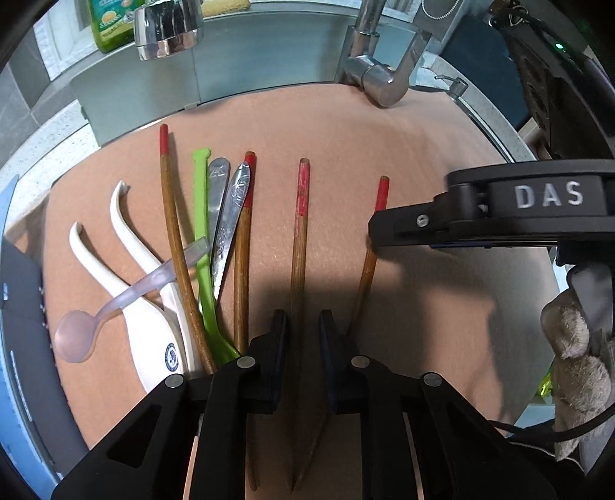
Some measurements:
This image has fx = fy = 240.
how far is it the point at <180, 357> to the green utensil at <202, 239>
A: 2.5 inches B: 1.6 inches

A

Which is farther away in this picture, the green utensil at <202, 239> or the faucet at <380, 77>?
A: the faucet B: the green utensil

A

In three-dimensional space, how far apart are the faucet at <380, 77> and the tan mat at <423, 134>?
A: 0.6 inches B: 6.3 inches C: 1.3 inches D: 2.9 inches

D

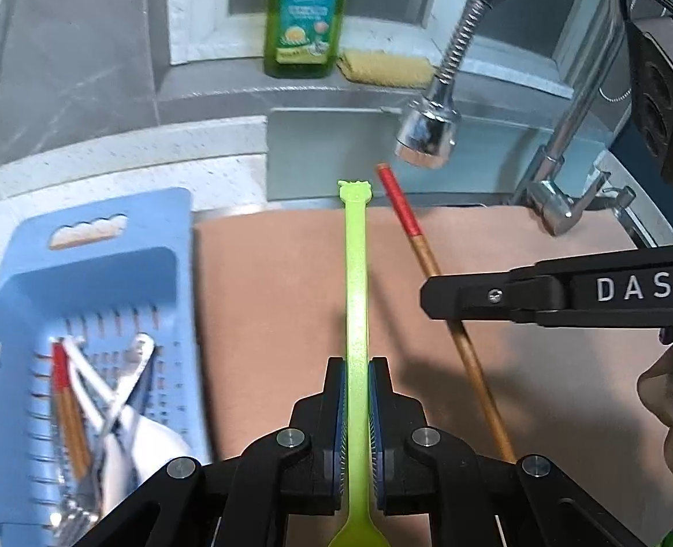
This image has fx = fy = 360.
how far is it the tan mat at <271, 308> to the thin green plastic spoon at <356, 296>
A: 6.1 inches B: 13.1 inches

A

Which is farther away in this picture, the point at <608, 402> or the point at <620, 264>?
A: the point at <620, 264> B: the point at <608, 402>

B

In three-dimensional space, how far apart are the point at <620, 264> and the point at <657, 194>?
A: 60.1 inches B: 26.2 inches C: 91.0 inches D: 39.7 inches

B

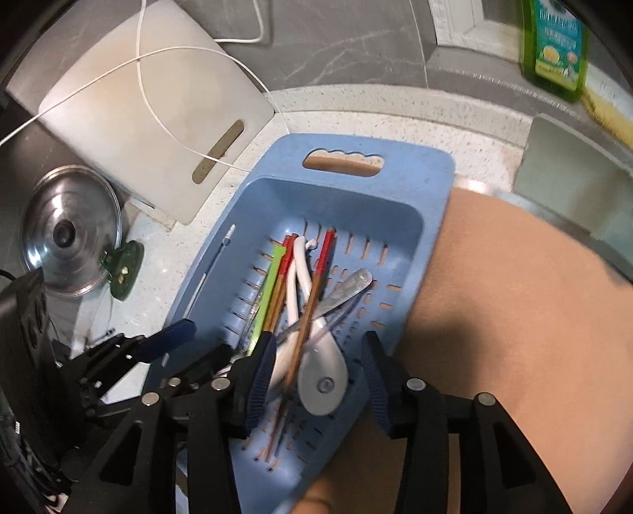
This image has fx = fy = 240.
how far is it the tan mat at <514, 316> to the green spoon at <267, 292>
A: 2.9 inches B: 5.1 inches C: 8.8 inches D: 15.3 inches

C

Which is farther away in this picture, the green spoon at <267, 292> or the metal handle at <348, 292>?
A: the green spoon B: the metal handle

A

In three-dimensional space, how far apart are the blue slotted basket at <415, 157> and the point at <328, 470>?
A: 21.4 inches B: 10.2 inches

B

